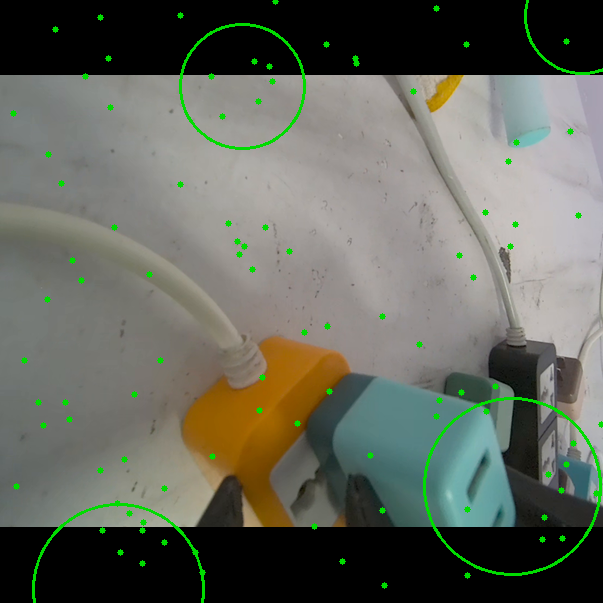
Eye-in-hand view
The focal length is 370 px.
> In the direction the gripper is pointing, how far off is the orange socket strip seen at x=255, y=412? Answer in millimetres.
~16mm
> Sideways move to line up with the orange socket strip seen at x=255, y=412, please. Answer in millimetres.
left by 12mm
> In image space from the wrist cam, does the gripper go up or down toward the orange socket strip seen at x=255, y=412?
up
